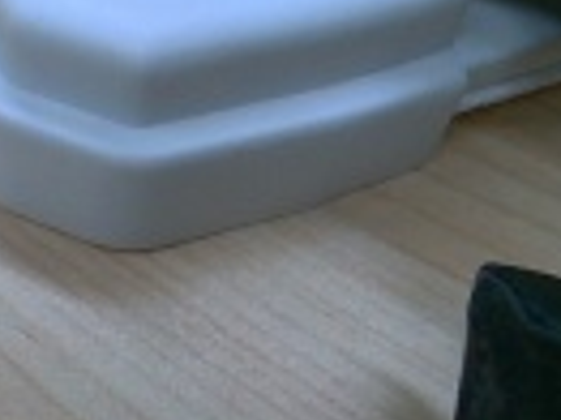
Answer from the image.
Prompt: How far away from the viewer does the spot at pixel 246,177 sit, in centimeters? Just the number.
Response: 11.2

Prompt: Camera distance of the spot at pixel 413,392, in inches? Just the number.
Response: 4.5

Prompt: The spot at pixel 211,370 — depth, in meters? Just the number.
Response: 0.110

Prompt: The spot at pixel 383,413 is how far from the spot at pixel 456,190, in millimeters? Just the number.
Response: 34

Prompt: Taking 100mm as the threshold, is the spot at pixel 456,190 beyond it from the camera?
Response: yes

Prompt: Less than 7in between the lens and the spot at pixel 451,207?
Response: yes

